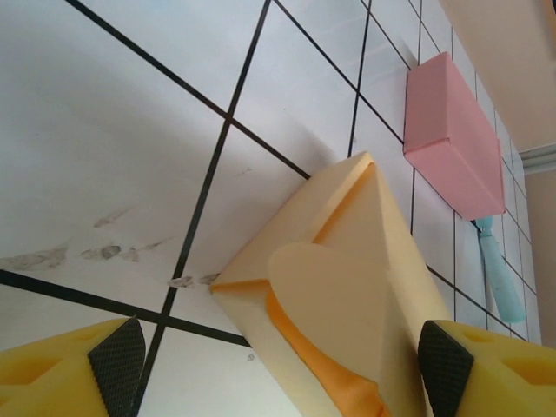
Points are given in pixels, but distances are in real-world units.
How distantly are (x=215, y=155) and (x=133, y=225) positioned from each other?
0.053 metres

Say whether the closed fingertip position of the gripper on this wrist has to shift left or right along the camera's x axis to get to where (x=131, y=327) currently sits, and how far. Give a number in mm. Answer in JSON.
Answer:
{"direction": "left", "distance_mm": 39}

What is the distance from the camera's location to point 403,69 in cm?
34.9

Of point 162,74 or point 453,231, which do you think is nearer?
point 162,74

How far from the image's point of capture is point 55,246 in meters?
0.112

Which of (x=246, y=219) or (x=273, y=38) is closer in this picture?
(x=246, y=219)

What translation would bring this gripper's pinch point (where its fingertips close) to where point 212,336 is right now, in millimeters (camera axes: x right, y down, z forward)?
(-29, 20, 54)

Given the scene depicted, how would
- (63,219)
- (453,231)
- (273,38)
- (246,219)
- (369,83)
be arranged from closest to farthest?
(63,219), (246,219), (273,38), (369,83), (453,231)

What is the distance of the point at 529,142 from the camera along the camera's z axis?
0.740 metres

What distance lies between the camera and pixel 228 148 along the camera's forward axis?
17.1cm

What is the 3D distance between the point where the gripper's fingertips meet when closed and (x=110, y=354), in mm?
42

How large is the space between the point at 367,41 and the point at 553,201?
2.192 feet

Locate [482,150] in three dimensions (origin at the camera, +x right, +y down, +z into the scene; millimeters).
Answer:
(212, -61, 350)

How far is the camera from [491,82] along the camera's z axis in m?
0.618

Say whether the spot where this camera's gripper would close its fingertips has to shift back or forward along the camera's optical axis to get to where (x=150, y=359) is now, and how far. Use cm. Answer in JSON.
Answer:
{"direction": "forward", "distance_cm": 3.4}

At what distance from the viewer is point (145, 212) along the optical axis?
136mm

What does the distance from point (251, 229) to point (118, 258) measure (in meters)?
0.066

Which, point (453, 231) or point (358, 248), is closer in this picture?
point (358, 248)

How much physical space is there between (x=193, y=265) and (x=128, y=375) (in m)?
0.063

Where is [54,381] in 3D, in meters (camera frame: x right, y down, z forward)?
(-0.040, 0.031, 0.061)

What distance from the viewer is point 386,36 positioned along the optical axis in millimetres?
331

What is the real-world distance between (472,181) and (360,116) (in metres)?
0.142

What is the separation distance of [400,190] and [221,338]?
8.24 inches

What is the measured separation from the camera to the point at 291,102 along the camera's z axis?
0.211 m

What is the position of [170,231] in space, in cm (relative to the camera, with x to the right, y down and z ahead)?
(-4.4, 0.9, 14.2)

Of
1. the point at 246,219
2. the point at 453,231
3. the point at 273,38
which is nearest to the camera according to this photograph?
the point at 246,219

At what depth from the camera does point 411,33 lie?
0.383 m
